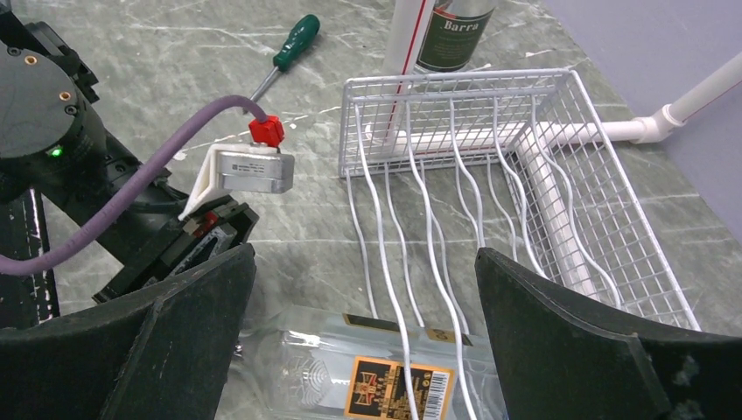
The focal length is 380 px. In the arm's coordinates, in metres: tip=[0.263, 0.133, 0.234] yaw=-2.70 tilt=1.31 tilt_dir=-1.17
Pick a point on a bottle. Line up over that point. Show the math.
Bottle: at (459, 17)
Spot straight below the gripper: (337, 329)
Gap right in the image ≈ 0.107 m
Gap up in the image ≈ 0.300 m
Image right, in the arm's axes = (cos(yaw), sin(yaw)) = (cos(-2.70), sin(-2.70)) = (-0.904, -0.427)
Image up, in the arm's axes = (-sin(yaw), cos(yaw)) = (0.427, -0.904)
Move = gap right * image right + gap up * image up = 0.107 * (-0.904, -0.427) + 0.300 * (0.427, -0.904) = (0.031, -0.317) m
Goal = tip + move = (0.263, 0.133) + (0.031, -0.317) = (0.294, -0.184) m
Distance to move = sqrt(0.031^2 + (-0.317)^2) = 0.319 m
Lined up already (within 0.02 m)? 0.319 >= 0.02, so no
